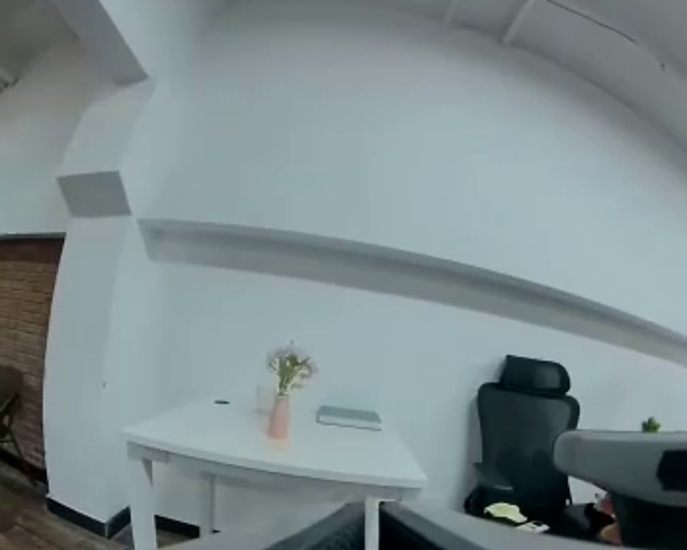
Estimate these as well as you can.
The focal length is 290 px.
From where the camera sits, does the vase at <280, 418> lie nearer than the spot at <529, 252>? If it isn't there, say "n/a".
yes
